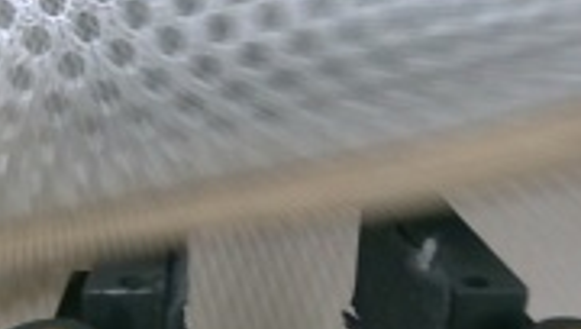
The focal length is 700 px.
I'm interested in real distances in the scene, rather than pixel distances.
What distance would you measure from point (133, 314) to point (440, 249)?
1.48 inches

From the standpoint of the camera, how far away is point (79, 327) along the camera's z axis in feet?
0.244

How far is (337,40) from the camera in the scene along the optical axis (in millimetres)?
122

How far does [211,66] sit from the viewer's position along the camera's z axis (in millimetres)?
123

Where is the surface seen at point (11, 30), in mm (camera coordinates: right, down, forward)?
(-50, -24, 121)

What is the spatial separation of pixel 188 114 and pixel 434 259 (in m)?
0.056

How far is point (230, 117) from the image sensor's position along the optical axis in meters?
0.124

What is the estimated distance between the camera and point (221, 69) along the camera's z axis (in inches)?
4.85

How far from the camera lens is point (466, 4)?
12.1 cm

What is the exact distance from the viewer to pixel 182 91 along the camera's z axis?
124 mm

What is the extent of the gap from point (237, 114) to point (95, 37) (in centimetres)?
2.9

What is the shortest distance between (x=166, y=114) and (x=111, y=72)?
1.2cm

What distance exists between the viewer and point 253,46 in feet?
0.402

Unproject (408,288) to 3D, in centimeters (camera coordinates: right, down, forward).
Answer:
(1.4, 1.5, 8.8)

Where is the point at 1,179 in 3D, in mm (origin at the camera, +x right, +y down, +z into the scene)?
(-53, 3, 124)

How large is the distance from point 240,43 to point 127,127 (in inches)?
0.99

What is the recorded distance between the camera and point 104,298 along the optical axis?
0.255ft
